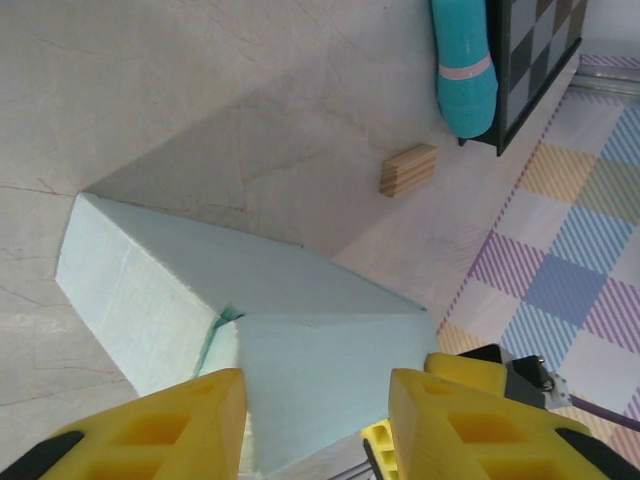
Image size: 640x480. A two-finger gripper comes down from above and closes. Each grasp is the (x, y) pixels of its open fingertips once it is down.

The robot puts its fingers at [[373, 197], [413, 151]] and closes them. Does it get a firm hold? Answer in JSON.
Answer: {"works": false, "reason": "finger_hits_object"}

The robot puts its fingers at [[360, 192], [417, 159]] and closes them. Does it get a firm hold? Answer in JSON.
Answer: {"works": false, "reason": "finger_hits_object"}

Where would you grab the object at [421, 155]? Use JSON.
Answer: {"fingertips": [[389, 205], [399, 139]]}

